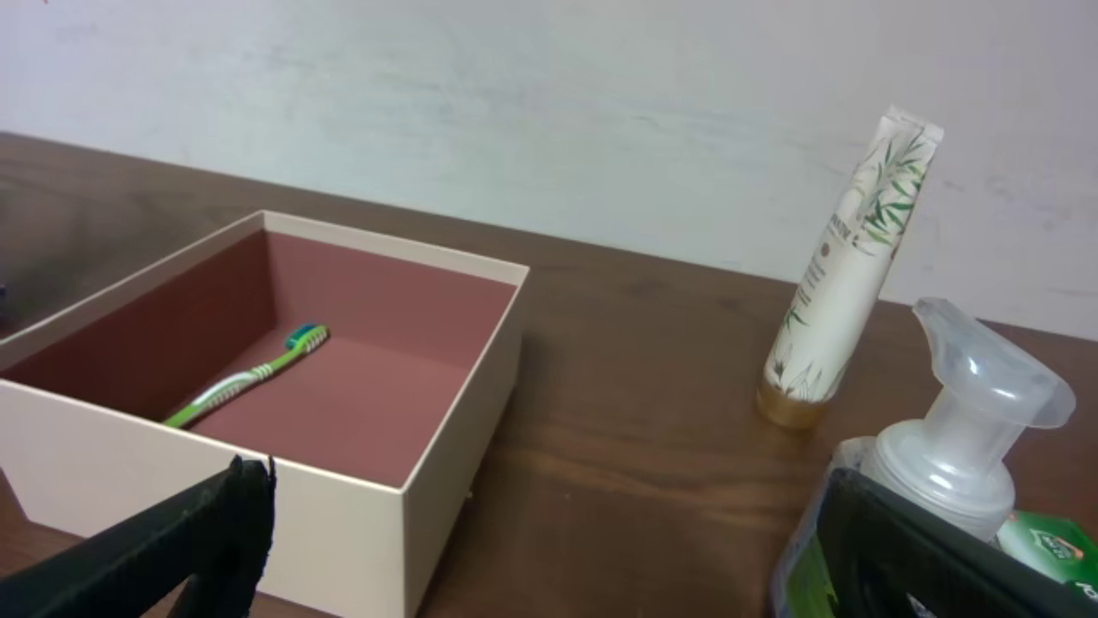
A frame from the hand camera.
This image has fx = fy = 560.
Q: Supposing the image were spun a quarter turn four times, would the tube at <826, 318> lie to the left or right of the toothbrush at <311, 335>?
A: right
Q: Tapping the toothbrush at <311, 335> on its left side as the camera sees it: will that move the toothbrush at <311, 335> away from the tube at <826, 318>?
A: no
